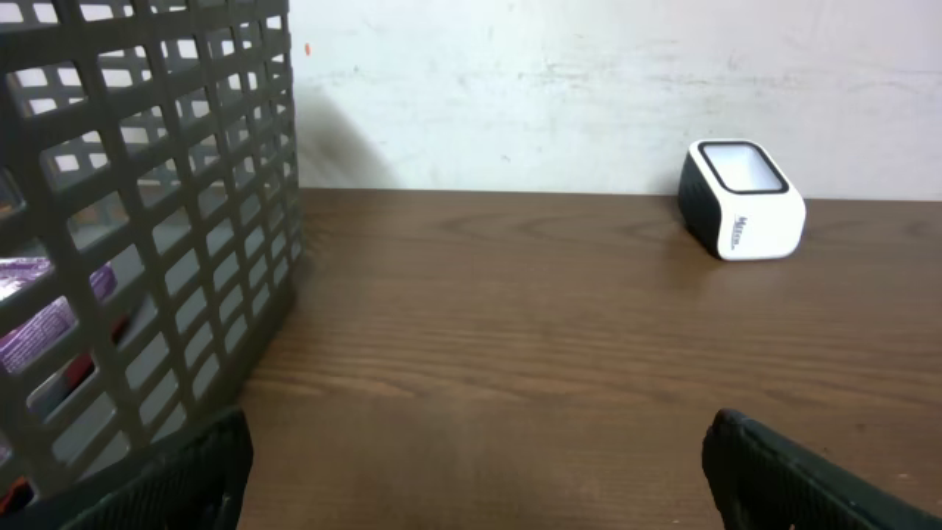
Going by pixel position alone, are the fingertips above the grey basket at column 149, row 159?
No.
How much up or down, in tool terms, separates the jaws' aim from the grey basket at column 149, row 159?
0.9 in up.
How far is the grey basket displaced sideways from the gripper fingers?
5.7 in left.
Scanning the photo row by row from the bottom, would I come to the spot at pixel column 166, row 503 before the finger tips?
Yes.
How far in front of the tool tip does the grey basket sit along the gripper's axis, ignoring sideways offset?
Approx. 5.5 in.
